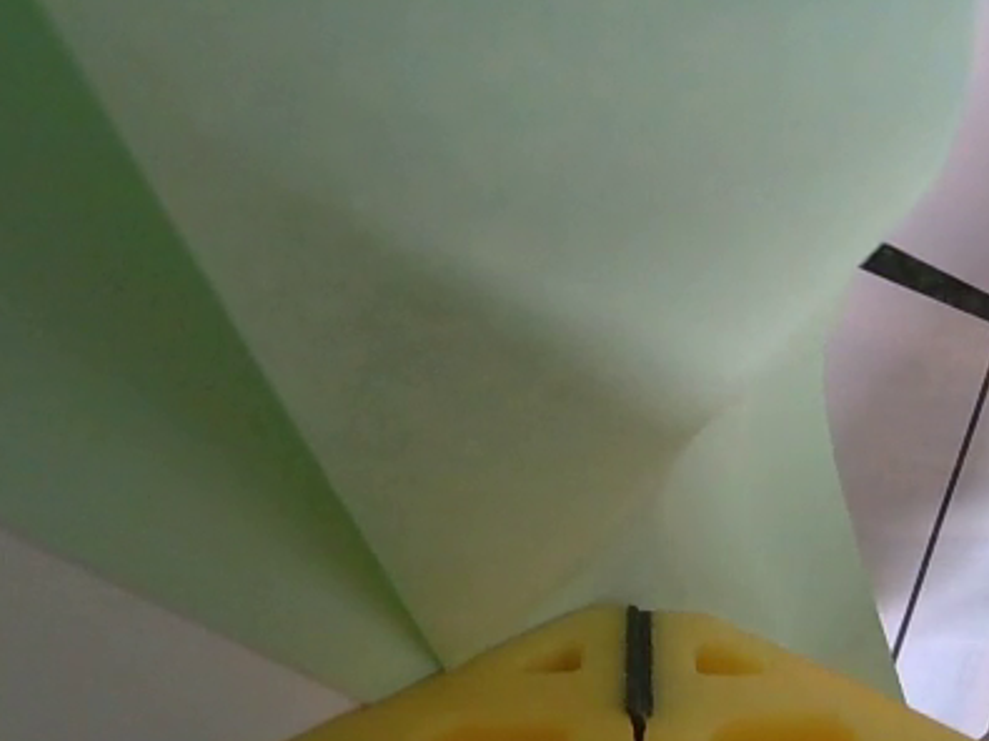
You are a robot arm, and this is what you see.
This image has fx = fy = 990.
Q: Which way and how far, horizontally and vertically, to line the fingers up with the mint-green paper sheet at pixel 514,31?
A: left 0.9 centimetres and up 5.9 centimetres
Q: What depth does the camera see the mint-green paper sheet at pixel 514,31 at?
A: roughly 6.5 centimetres
